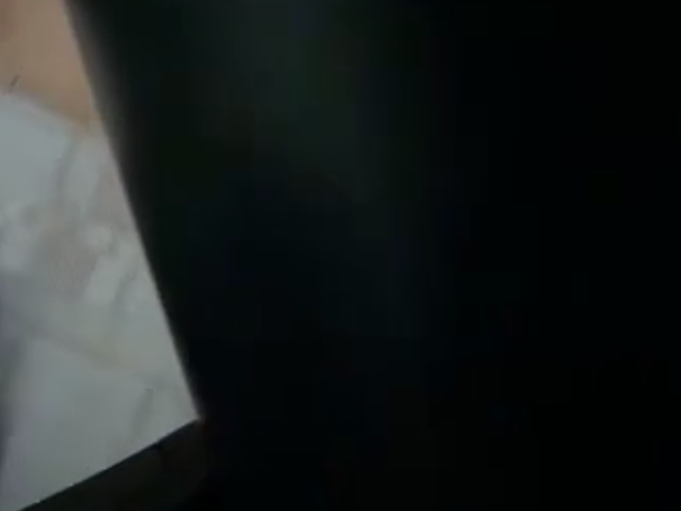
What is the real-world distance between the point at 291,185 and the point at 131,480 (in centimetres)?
3.8

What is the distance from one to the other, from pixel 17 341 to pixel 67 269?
0.024 metres

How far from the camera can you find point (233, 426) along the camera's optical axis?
6.8 cm

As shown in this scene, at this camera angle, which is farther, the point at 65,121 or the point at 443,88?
the point at 65,121

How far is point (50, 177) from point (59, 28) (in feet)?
0.172

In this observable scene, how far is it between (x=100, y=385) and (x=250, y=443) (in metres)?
0.143

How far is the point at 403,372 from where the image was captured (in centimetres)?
5.6

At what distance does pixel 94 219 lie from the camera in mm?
208

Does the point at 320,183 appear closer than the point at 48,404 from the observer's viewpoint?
Yes

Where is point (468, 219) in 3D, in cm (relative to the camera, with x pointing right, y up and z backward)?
(0.9, 0.3, -4.8)

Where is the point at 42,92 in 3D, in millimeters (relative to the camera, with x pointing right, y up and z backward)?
(-91, 51, -232)

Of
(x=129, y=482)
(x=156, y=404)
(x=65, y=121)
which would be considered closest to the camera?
(x=129, y=482)

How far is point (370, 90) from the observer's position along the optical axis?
46 mm

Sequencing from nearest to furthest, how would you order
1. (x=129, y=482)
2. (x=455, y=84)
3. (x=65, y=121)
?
(x=455, y=84) → (x=129, y=482) → (x=65, y=121)

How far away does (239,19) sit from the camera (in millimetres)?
48

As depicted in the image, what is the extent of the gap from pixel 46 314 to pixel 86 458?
0.139 ft

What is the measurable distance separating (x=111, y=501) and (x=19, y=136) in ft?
0.594

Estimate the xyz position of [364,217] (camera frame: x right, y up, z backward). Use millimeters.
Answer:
(2, 3, -51)

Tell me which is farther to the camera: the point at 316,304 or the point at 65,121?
the point at 65,121

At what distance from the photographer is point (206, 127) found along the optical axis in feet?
0.174

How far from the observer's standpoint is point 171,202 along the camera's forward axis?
0.195ft

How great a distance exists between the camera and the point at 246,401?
65 millimetres

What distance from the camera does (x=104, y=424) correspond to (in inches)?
7.67
